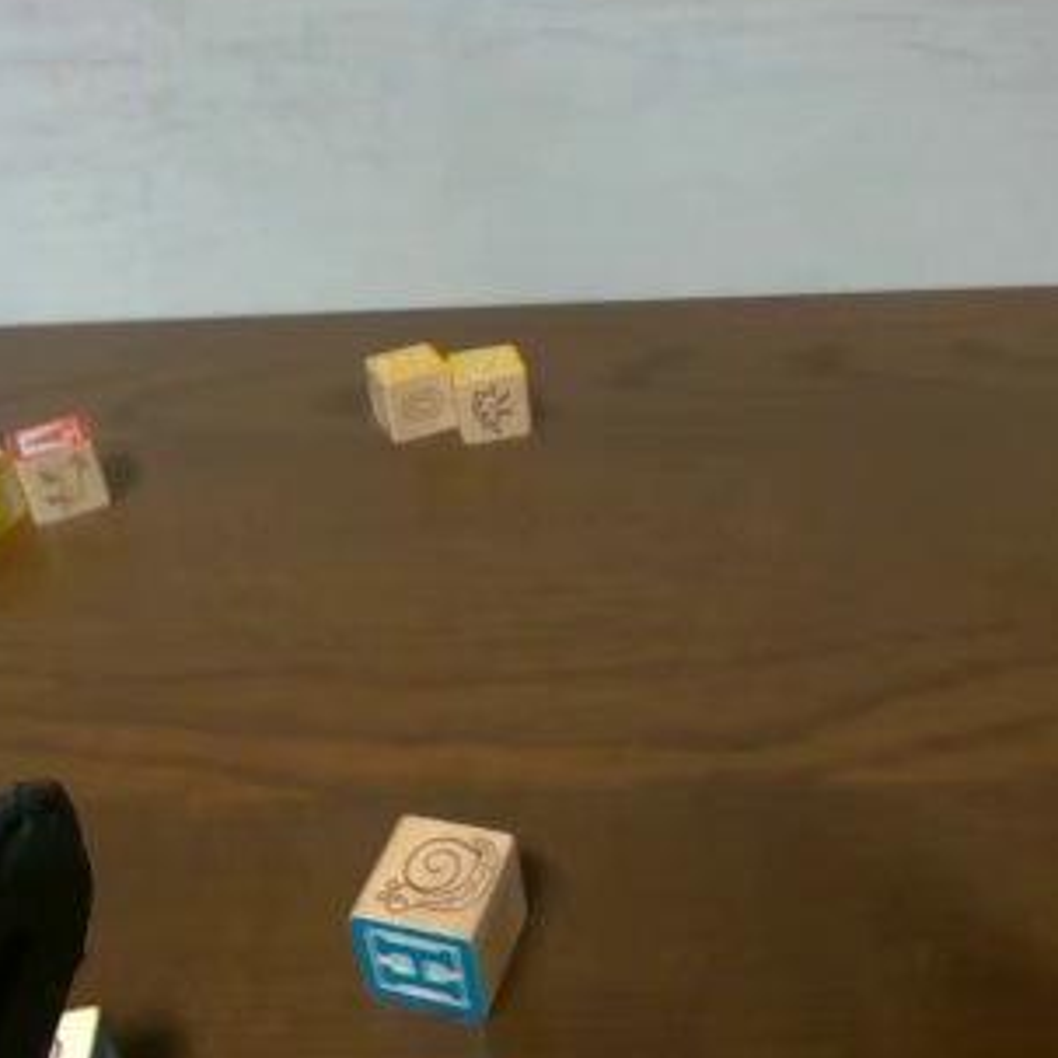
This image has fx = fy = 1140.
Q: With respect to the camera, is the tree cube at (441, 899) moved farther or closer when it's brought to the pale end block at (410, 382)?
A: farther
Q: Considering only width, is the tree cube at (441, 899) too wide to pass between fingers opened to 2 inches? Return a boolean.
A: false
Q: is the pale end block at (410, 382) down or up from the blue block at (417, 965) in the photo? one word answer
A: up
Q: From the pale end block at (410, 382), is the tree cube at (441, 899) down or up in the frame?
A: down
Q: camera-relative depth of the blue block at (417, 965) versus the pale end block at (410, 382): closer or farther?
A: closer
